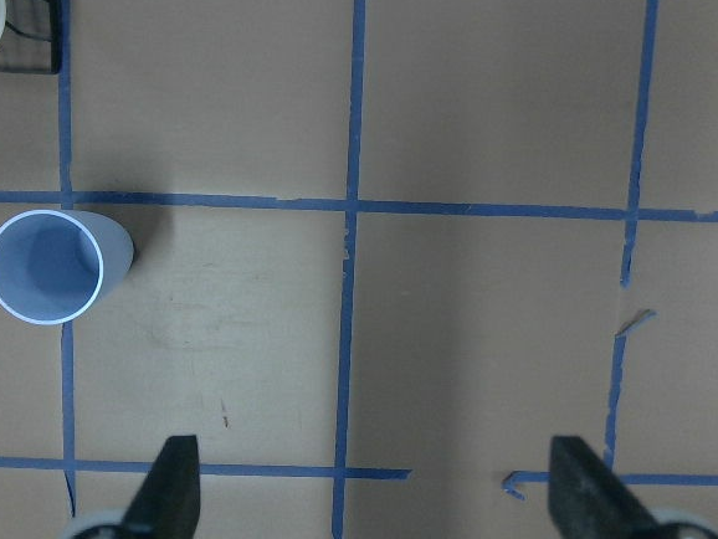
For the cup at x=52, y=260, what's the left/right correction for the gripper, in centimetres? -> 23.3 left
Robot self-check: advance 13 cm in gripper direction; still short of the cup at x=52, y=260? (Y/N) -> Y
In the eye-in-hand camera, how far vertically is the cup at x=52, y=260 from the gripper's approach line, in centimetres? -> 1.0 up
